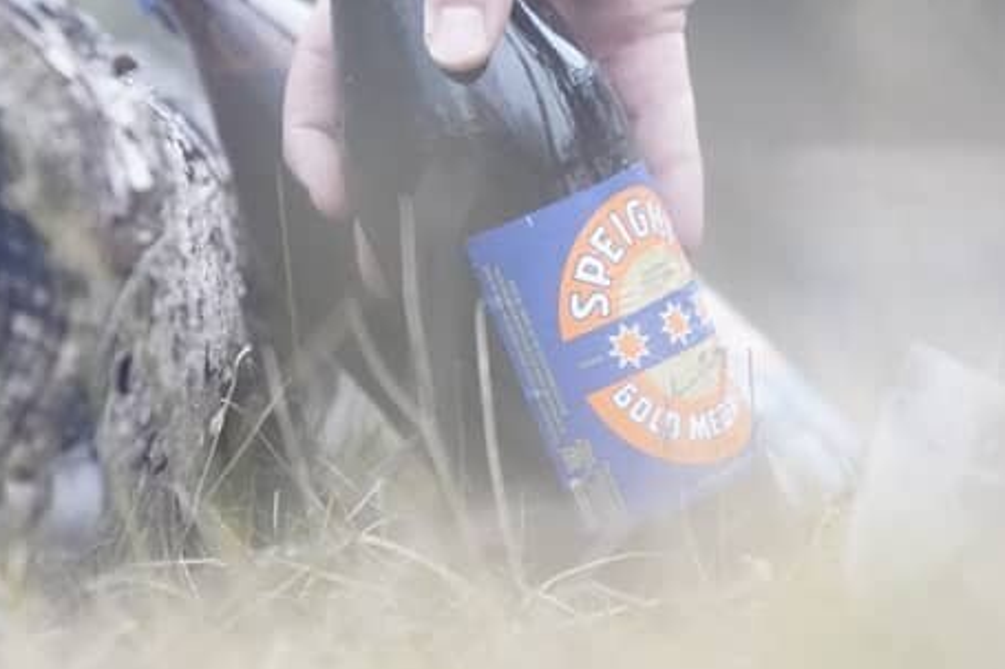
What depth does the camera see the bottle label located at (615, 345) at? A rough figure will do.
~86 centimeters
Depth estimate for the beer bottle located at (513, 215), please. A rough figure will do.
~91 centimeters
